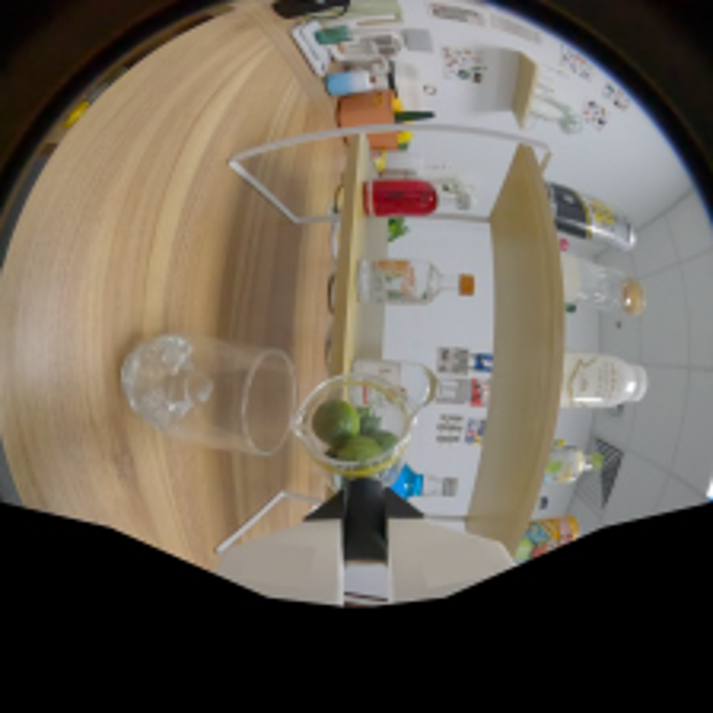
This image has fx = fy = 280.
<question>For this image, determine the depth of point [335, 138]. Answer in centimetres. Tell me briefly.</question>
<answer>The range from the camera to point [335, 138] is 54.4 cm.</answer>
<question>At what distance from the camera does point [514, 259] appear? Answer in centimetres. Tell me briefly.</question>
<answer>Point [514, 259] appears at a camera distance of 26.0 cm.</answer>
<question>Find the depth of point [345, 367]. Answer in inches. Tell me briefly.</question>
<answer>The depth of point [345, 367] is 8.2 in.</answer>
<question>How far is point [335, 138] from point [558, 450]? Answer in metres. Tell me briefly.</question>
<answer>From point [335, 138] to point [558, 450] it is 0.777 m.</answer>
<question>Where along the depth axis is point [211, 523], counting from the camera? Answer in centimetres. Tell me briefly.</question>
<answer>The estimated depth of point [211, 523] from the camera is 25.6 cm.</answer>
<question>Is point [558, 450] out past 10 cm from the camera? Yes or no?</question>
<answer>Yes.</answer>
